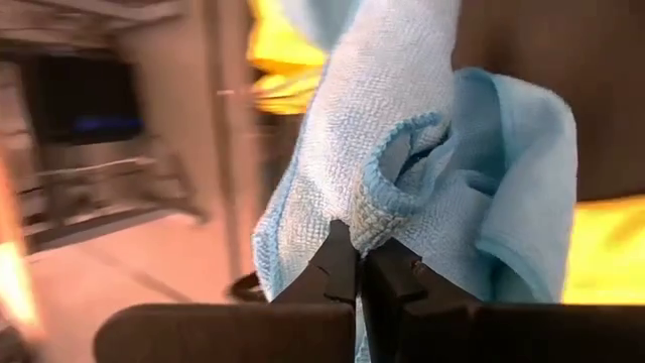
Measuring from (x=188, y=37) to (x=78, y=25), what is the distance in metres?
0.873

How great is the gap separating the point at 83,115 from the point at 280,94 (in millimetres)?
2135

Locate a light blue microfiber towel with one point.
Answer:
(404, 172)

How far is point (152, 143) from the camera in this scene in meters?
2.189

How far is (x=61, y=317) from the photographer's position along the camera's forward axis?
3.012m

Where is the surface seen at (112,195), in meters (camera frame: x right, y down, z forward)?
(-1.604, 0.077, 2.439)

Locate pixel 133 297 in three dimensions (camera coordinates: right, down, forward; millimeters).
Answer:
(-1789, 1054, 3019)

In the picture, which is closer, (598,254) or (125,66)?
(598,254)

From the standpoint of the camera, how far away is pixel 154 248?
244.7 cm

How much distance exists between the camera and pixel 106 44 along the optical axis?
2145mm

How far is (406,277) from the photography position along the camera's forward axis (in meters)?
0.067

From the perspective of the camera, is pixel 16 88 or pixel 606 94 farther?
pixel 16 88

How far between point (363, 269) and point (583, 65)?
0.274m

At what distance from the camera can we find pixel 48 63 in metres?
1.833

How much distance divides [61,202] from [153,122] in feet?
2.358

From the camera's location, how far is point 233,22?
61.33 inches

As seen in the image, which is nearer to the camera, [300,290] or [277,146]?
[300,290]

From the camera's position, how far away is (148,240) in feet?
8.116
